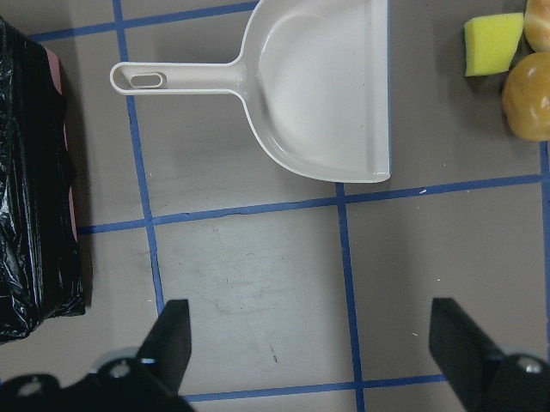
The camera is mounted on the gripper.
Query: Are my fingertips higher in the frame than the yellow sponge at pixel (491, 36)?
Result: no
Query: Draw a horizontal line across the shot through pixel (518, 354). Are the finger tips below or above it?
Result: above
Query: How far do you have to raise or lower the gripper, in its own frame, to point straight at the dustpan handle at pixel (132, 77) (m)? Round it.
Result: 0.11 meters up
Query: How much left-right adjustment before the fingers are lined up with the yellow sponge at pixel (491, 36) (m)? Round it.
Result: 0.21 meters to the right
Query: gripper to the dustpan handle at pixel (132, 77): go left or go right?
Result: left
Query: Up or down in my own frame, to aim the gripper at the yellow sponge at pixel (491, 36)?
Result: up
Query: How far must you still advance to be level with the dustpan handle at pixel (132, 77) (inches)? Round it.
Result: 10 inches
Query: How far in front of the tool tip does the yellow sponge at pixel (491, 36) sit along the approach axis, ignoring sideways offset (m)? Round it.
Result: 0.32 meters
